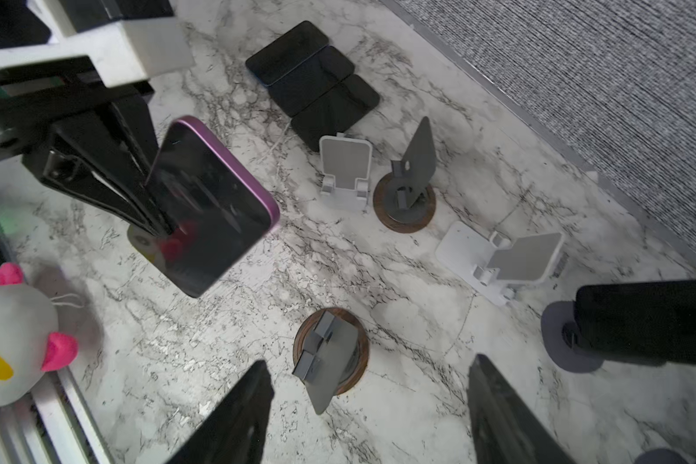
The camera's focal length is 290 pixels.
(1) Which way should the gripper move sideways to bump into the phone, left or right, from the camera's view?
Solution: left
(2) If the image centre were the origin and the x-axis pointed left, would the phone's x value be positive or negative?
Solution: positive
